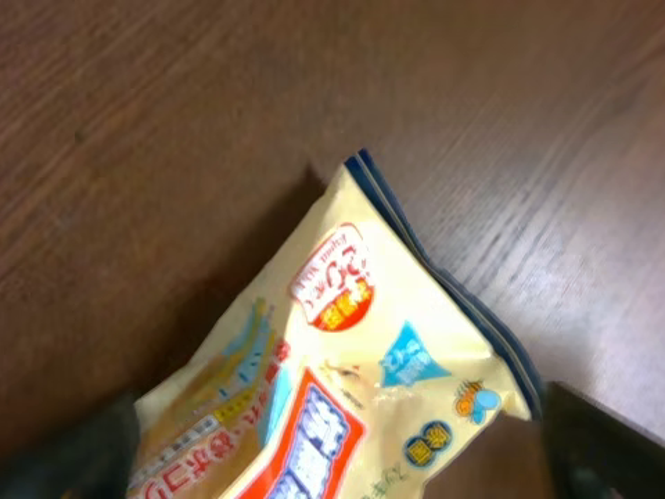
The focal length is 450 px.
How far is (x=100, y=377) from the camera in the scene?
0.560 feet

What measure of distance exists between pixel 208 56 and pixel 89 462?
0.531ft

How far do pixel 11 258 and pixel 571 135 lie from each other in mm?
270

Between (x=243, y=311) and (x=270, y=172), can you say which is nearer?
(x=243, y=311)

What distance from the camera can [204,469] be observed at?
13.3cm

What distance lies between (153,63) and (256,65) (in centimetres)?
4.2

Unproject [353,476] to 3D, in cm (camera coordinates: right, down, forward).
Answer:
(0.8, 8.2, 16.2)

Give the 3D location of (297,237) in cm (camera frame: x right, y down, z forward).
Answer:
(-1.3, -0.4, 16.9)

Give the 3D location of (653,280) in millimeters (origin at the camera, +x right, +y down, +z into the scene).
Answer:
(189, 18, 258)

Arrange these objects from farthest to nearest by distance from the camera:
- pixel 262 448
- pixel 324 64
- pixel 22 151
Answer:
pixel 324 64, pixel 22 151, pixel 262 448

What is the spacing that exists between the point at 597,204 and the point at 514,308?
0.268ft

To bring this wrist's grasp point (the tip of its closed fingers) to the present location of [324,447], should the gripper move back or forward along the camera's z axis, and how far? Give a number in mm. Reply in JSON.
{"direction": "forward", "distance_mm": 60}

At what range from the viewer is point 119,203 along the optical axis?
17.6 cm

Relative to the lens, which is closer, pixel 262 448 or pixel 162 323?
pixel 262 448

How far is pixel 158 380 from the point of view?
177mm

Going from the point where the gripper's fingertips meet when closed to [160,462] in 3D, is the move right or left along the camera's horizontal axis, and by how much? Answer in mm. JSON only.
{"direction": "left", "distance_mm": 53}

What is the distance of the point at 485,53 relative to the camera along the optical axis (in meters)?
0.231

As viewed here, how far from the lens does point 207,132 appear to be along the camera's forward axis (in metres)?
0.187

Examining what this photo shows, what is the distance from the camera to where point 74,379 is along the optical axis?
0.551ft

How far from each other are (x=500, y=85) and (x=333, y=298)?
15.3cm

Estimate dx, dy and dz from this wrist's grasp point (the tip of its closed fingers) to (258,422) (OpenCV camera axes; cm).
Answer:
(-2.4, 1.9, 4.3)

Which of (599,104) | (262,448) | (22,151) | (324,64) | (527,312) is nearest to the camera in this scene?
(262,448)

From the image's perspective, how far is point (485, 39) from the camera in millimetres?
231

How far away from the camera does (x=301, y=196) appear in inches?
7.78

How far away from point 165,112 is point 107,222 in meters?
0.049

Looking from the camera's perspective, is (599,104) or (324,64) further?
(599,104)

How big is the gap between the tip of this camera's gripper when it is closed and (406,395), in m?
0.085
